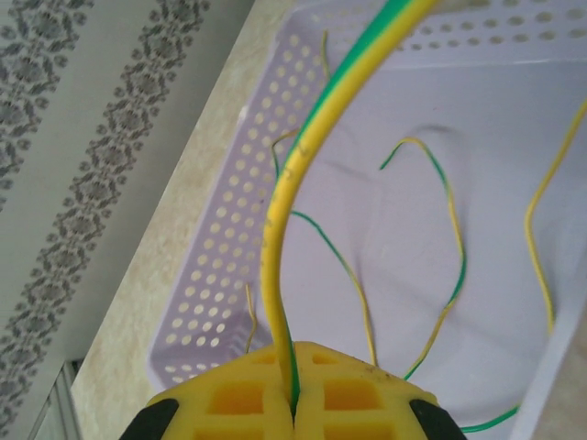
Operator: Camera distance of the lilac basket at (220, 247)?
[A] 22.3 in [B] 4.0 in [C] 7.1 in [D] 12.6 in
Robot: D
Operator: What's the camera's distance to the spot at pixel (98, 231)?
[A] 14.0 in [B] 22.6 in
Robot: B
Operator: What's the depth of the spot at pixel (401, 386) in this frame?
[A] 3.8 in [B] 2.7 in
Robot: B
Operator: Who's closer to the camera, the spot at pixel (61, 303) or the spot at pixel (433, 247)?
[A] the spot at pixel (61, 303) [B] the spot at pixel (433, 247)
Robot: B
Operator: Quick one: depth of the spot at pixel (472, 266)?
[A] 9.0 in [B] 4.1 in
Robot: A
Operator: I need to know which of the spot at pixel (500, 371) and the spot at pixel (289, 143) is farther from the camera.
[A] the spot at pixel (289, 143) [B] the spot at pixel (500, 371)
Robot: A
